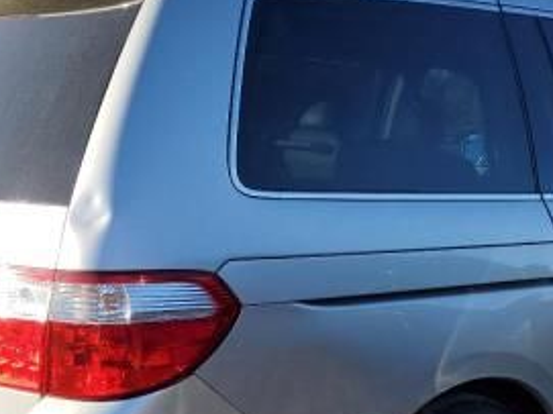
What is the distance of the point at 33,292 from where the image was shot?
2.21 metres

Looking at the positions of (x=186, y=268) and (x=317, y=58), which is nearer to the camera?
(x=186, y=268)

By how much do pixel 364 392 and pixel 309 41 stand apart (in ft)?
2.97

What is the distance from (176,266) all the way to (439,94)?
110 centimetres

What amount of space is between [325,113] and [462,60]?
23.9 inches

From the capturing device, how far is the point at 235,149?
94.6 inches

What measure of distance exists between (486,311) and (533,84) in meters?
0.83

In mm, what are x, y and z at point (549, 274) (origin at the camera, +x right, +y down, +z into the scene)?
(795, 193, 2927)

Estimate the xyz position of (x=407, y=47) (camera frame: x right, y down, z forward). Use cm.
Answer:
(37, -45, 292)

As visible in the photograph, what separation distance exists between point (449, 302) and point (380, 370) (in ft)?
1.01

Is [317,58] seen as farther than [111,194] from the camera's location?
Yes

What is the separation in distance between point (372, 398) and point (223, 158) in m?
0.68

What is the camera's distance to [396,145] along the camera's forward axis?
2.77m

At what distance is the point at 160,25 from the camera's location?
2427 millimetres

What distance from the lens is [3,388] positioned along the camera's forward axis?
2238mm

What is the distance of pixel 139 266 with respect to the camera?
2.18m

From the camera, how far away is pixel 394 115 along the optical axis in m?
2.81

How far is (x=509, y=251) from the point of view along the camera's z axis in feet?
9.31

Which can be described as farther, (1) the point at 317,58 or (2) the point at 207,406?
(1) the point at 317,58

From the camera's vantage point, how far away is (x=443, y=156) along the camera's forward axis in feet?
9.42

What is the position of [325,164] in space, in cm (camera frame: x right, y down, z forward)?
(12, -11, 259)
